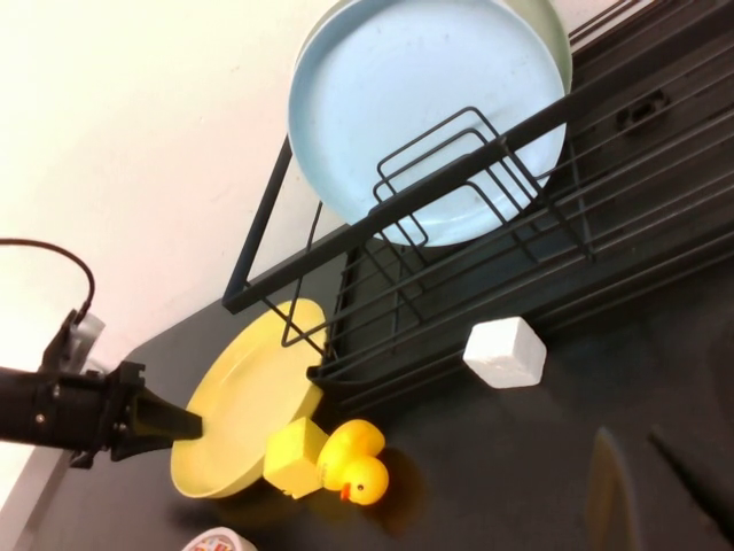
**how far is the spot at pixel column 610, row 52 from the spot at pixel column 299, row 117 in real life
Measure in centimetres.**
25.3 centimetres

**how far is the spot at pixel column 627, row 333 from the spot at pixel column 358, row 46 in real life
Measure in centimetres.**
25.0 centimetres

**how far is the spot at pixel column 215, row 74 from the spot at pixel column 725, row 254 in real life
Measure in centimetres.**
47.3 centimetres

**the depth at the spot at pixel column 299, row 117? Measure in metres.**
0.497 metres

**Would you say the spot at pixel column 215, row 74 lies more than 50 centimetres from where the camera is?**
Yes

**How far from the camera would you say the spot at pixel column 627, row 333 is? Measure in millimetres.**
384 millimetres

